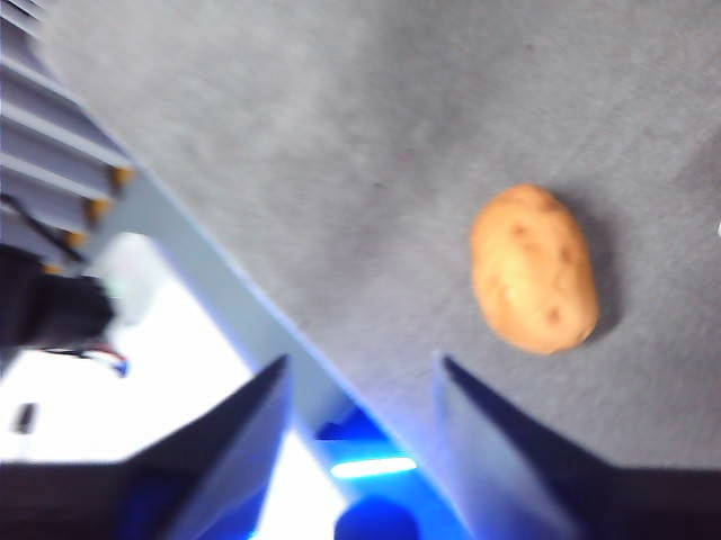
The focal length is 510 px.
For my lab report, what is the width of the potato @ (x=535, y=270), in cm? Digits only.
6.2
Give the true size of the potato @ (x=535, y=270) along its longest axis. Give it in cm. Digits only.
9.4
What is the distance between the camera and the potato @ (x=535, y=270), in cm? Digits only.
26.3
